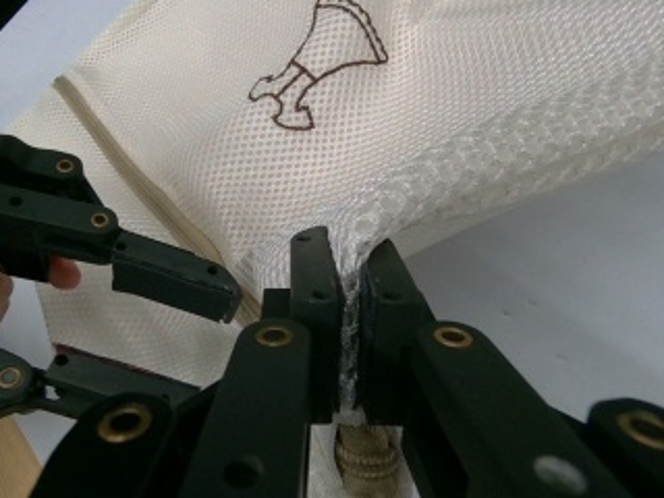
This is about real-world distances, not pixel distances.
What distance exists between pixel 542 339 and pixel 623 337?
0.085ft

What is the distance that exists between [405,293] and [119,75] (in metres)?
0.301

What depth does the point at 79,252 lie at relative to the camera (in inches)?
5.87

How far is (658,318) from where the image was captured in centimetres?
16.6

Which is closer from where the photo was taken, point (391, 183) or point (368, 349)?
point (368, 349)

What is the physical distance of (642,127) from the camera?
13.0 centimetres

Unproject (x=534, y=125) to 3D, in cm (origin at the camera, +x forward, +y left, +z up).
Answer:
(12.5, -5.4, 3.3)

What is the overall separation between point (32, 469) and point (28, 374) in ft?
0.536

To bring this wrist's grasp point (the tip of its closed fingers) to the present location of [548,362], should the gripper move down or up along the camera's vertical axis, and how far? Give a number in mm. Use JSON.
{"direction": "down", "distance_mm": 35}

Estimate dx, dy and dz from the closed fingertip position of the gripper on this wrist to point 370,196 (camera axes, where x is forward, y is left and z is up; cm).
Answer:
(0.1, -0.9, 2.0)

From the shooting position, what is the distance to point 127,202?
0.844 ft

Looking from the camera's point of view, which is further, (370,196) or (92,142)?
(92,142)

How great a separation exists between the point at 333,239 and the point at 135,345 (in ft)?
0.521

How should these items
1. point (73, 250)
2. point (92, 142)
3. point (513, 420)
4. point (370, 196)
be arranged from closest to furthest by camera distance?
point (513, 420) → point (370, 196) → point (73, 250) → point (92, 142)

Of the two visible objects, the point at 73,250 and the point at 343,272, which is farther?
the point at 73,250

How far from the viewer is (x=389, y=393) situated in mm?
82

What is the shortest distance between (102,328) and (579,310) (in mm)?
220

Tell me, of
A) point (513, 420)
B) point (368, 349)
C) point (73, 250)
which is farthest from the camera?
point (73, 250)

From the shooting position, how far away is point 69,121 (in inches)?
11.84

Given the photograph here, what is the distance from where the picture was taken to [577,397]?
16.4cm

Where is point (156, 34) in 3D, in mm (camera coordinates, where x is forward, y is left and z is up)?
(305, 123, 150)

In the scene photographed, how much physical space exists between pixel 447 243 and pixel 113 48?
0.280 meters

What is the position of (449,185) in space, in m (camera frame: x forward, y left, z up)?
(0.114, -0.029, 0.016)

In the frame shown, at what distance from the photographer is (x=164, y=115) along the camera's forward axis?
0.271 metres

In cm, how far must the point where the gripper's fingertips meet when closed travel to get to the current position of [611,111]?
9.1

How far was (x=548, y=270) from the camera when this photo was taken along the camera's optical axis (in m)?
0.181

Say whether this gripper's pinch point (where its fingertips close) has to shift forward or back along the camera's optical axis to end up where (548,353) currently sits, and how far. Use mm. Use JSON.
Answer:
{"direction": "forward", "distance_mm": 58}
